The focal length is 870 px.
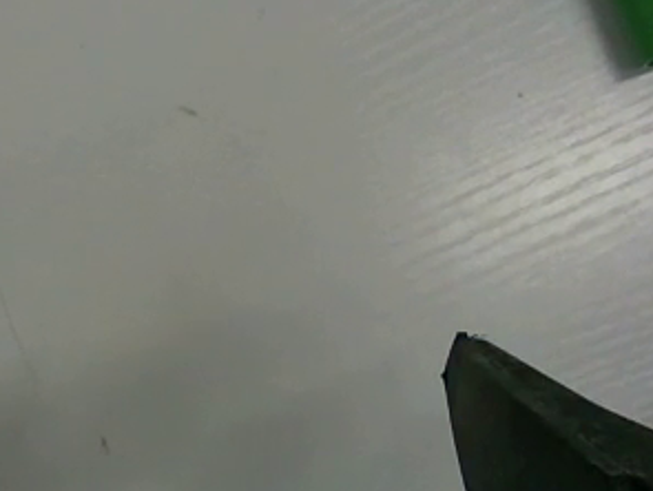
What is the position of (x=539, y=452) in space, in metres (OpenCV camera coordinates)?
(0.026, 0.025, 0.109)

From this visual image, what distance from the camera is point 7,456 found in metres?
0.229

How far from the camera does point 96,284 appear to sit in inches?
9.11

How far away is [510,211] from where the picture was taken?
9.00 inches

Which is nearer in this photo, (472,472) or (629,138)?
(472,472)

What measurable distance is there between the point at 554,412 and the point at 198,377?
0.136 meters

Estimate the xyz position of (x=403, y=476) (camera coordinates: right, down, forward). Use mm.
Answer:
(19, 59, 225)

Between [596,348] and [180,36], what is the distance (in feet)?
0.447

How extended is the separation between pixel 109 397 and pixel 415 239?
0.300ft

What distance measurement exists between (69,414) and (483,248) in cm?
11.8

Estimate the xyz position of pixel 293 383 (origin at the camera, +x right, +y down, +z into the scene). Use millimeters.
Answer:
(-9, 36, 228)

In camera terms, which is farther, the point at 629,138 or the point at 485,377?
the point at 629,138

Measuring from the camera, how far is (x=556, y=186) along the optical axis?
229 mm

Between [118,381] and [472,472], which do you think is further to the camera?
[118,381]

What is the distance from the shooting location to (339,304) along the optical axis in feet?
0.750

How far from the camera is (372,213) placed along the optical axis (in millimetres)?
230

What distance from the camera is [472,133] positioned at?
0.756 ft

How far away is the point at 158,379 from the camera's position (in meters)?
0.229

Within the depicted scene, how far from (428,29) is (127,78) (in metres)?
0.082

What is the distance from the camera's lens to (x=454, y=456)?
22.5 centimetres

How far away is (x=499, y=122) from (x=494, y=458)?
0.403 ft
